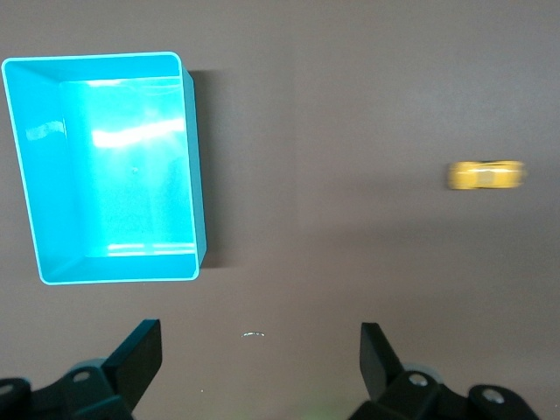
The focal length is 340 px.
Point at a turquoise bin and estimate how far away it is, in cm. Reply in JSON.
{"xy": [103, 124], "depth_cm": 56.2}
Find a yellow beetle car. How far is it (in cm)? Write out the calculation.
Location: (494, 174)
Edge pixels: (448, 175), (525, 174)
Size in the image = sqrt((525 - 448)**2 + (175 - 174)**2) = 77 px
True size ~ 13.5 cm
Distance from the camera = focal length * true size / size in the image = 340 * 13.5 / 77 = 59.6 cm
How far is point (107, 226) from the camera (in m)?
0.595
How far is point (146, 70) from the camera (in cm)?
51.6
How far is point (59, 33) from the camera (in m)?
0.534
